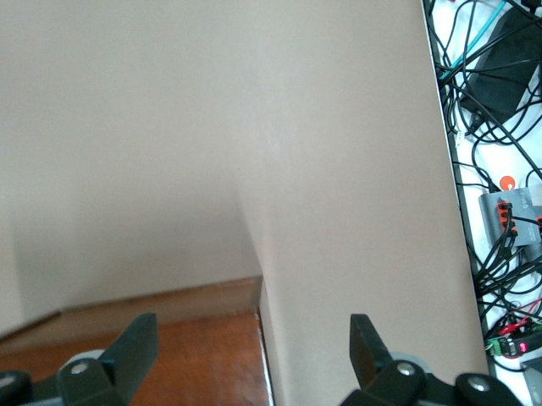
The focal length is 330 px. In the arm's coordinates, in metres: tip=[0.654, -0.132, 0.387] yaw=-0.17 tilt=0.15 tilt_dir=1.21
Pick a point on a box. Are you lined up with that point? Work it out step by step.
Box: pixel (169, 338)
Where the gripper would land: (262, 257)
Offset right in the image ≈ -0.094 m
Offset up in the image ≈ -0.063 m
Image right, in the arm's axes = (cos(yaw), sin(yaw)) = (cos(-0.17), sin(-0.17)) = (0.986, -0.169)
Image up, in the arm's axes = (-sin(yaw), cos(yaw)) = (0.169, 0.986)
Move = offset right × image right + offset up × image up = -0.094 × (0.986, -0.169) + (-0.063) × (0.169, 0.986) = (-0.103, -0.046) m
Goal = tip + move = (0.654, -0.132) + (-0.103, -0.046) = (0.551, -0.178) m
Length of the move = √((-0.103)² + (-0.046)²) = 0.113 m
Lined up (within 0.02 m)? 0.113 ≥ 0.02, so no
